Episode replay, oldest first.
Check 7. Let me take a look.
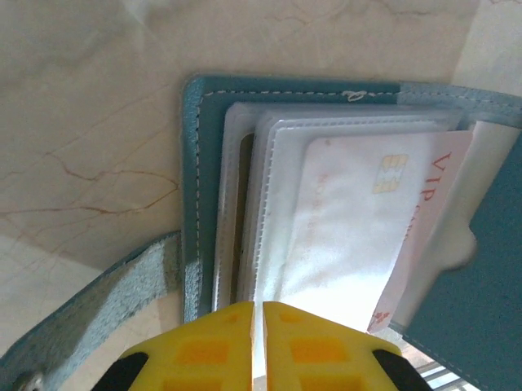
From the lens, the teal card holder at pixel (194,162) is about 3 inches away.
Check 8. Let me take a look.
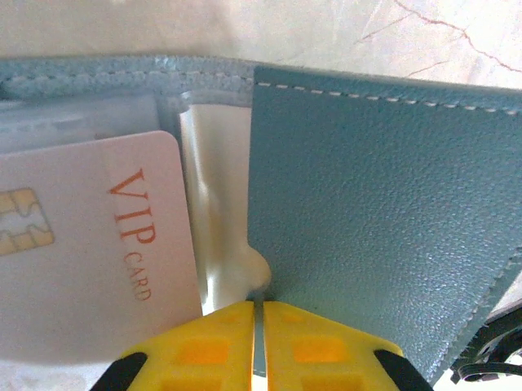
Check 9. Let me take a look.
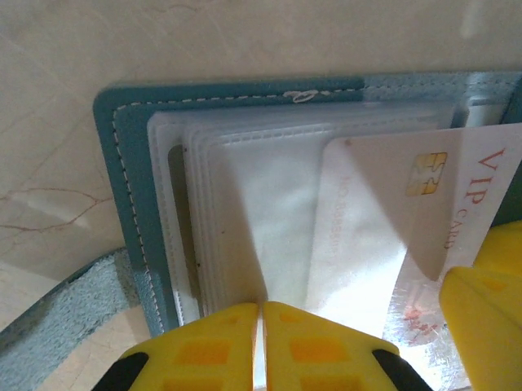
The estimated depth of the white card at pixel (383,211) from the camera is 3 inches.
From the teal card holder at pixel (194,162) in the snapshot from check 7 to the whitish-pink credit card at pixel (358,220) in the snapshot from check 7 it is 2 inches.
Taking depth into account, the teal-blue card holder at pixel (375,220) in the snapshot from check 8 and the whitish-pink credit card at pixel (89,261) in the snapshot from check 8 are 2 inches apart.
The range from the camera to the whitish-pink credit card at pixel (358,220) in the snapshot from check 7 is 3 inches.
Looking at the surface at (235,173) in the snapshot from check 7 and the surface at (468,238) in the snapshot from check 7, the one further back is the surface at (468,238) in the snapshot from check 7.
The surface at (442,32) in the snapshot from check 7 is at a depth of 3 inches.
